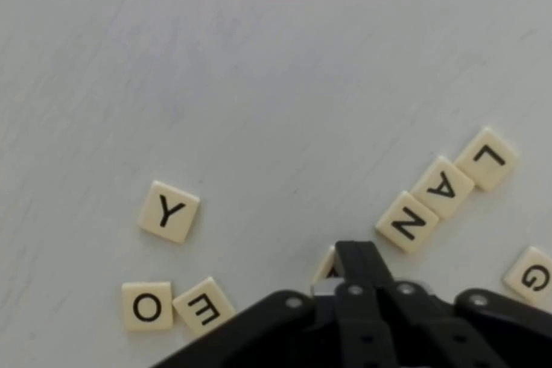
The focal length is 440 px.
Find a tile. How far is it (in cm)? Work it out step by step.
Location: (169, 209)
Endpoints: (145, 203), (192, 222)
Span in pixels = sqrt((192 - 145)^2 + (222 - 203)^2) = 51 px
Real span ≈ 1.9 cm
Distance = focal length * real span / span in pixels = 440 * 1.9 / 51 = 16.4 cm
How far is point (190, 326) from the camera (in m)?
0.174
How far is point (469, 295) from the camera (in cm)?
12.3
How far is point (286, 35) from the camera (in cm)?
16.0
